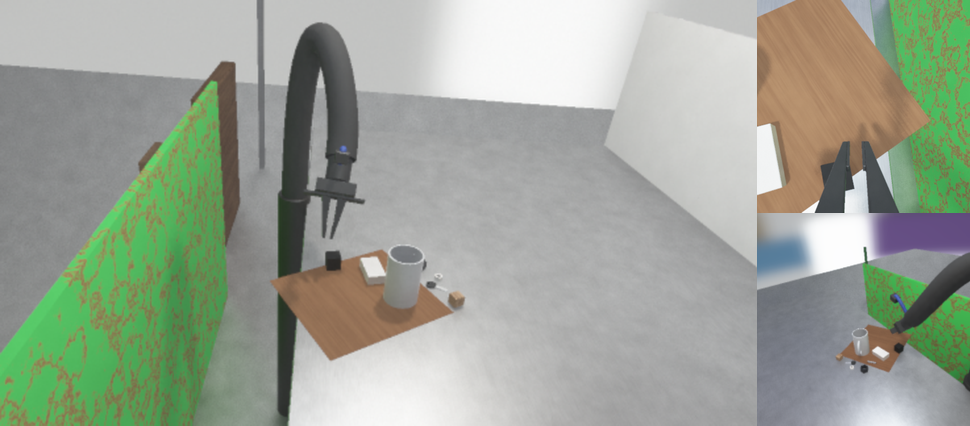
Question: What is the remaining forward travel for the fingers to reach the box seen at (x=759, y=160), in inches?
Answer: around 1.4 in

Question: What's the lateral misalignment of the box seen at (x=759, y=160) relative to the jaws, in inches?
Answer: left by 4.2 in

Question: In its own camera frame, must the tool tip rise or drop to point straight at the box seen at (x=759, y=160)?
Answer: down

